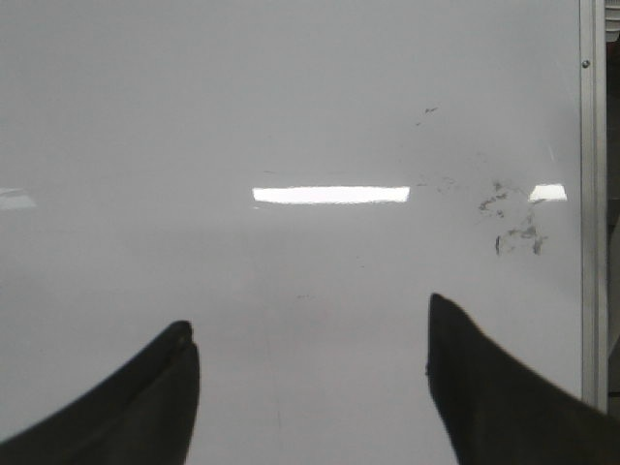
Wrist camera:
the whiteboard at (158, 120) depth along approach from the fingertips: 28 centimetres.
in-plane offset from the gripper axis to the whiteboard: Left by 12 centimetres, up by 1 centimetre.
